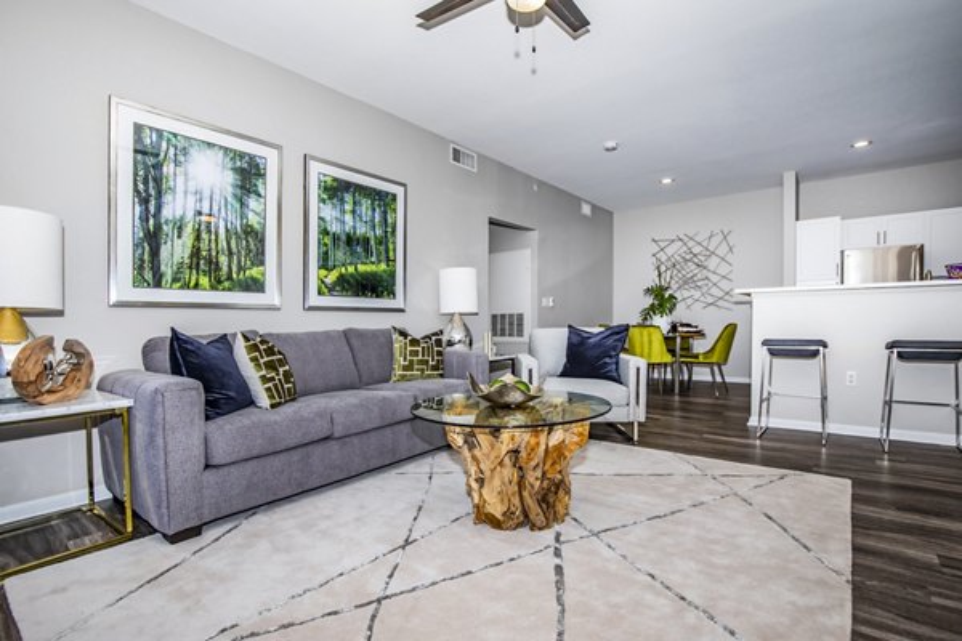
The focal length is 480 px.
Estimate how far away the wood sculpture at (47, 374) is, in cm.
198.8
